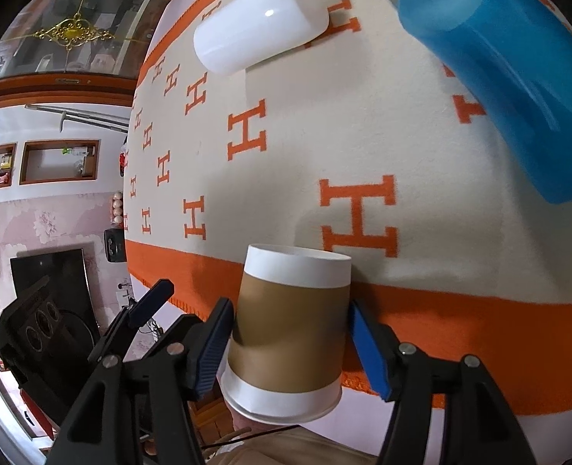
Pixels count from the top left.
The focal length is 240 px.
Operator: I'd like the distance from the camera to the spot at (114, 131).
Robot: around 1.084 m
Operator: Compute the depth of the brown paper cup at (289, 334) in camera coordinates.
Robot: around 0.094 m
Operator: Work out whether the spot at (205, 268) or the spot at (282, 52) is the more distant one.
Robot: the spot at (205, 268)
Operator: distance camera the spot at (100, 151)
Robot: around 1.133 m
